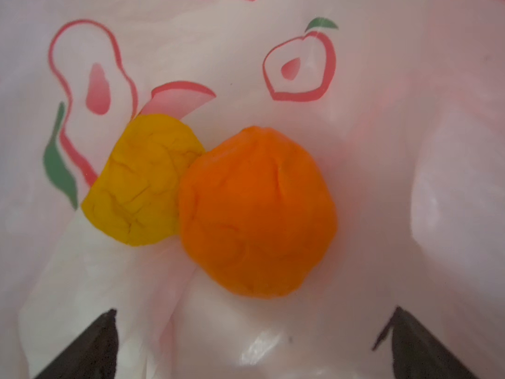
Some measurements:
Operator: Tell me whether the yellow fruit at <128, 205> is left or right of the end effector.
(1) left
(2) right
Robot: 1
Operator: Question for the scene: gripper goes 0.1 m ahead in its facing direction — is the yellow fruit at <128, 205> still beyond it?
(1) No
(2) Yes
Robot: 1
